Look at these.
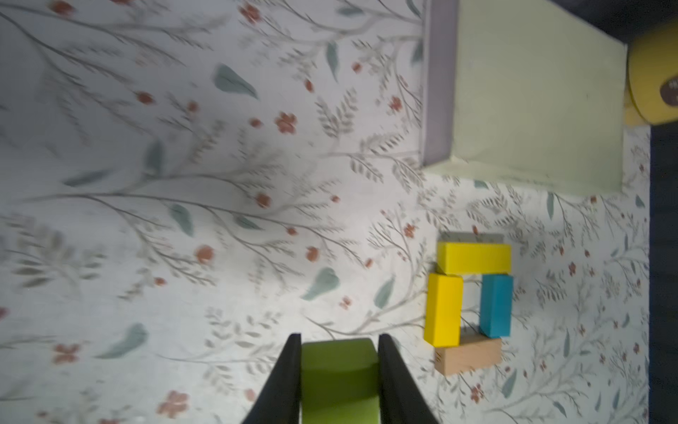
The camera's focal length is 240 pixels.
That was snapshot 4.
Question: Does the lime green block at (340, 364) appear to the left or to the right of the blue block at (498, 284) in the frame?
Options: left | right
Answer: left

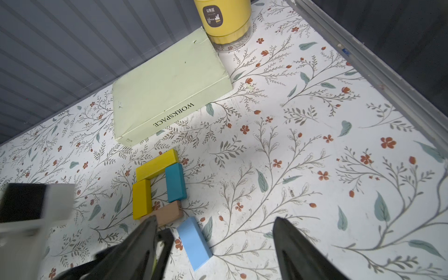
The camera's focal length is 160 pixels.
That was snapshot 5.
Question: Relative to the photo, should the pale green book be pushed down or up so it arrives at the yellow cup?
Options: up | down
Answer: up

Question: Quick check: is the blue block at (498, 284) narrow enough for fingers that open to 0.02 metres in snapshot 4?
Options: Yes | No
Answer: No

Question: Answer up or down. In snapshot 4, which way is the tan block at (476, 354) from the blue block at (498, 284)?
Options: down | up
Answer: down

